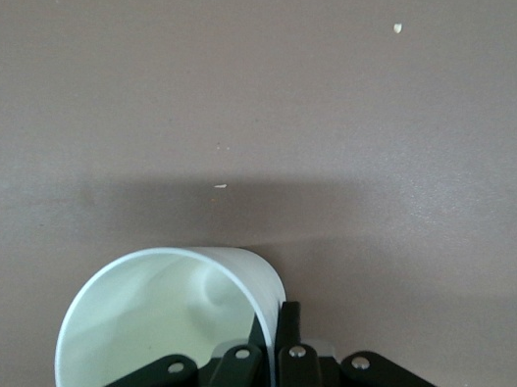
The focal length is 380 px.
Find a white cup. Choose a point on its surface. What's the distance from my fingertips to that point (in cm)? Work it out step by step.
Where the fingertips would meet: pixel (278, 322), depth ≈ 16.4 cm
White cup: pixel (158, 303), depth ≈ 18.5 cm
Forward = object depth - fingertip depth = 18.5 - 16.4 = 2.1 cm
Right of the fingertips ≈ -6.0 cm
Down from the fingertips ≈ -0.2 cm
Total distance = sqrt(forward^2 + right^2 + down^2) = sqrt(2.1^2 + (-6.0)^2 + (-0.2)^2) = 6.4 cm
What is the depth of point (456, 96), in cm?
19.7
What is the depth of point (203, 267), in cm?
20.2
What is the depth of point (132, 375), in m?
0.106
